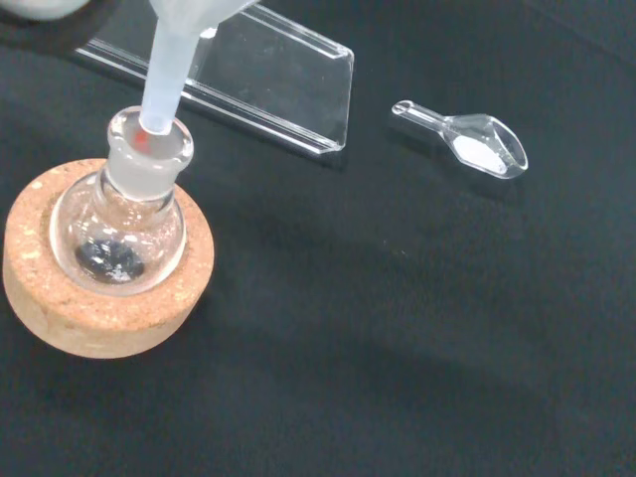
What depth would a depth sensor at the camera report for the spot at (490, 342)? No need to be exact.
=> 346 millimetres
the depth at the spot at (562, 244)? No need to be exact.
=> 426 millimetres
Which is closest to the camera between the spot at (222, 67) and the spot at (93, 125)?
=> the spot at (93, 125)
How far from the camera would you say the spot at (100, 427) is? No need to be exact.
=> 231 millimetres
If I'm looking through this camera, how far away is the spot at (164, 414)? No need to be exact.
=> 244 millimetres
